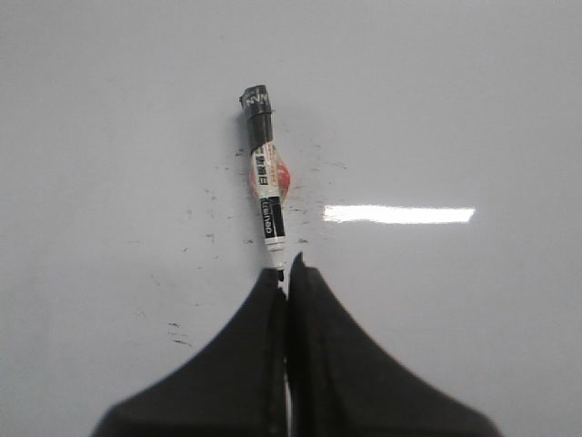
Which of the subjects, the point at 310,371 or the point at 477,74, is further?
the point at 477,74

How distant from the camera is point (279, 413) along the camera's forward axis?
70 mm

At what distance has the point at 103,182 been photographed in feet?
1.101

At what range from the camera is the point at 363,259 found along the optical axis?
13.00 inches

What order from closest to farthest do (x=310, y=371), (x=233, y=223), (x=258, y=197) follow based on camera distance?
(x=310, y=371) → (x=258, y=197) → (x=233, y=223)

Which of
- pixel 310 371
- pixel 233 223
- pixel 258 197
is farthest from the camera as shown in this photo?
pixel 233 223

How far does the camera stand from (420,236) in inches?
13.06

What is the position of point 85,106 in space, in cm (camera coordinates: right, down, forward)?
(-15.7, -7.0, 34.0)

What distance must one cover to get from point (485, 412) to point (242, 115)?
0.914 ft

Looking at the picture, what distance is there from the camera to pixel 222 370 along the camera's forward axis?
0.070 m

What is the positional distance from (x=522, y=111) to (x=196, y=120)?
24.6cm

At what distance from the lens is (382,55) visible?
343mm

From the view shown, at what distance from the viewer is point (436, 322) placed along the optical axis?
32.6 centimetres

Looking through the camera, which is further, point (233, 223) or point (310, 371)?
point (233, 223)

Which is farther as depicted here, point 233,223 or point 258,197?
point 233,223

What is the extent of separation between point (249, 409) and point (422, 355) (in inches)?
11.67

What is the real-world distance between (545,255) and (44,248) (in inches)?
14.51

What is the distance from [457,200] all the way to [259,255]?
0.153 m

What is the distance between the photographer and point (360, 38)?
0.344m

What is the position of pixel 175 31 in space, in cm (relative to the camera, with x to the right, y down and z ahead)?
(-8.9, -12.8, 34.4)

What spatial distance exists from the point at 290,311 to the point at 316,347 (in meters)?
0.033

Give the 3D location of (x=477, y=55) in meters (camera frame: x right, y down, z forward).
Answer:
(0.142, -0.109, 0.342)

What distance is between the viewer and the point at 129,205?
33.4 centimetres
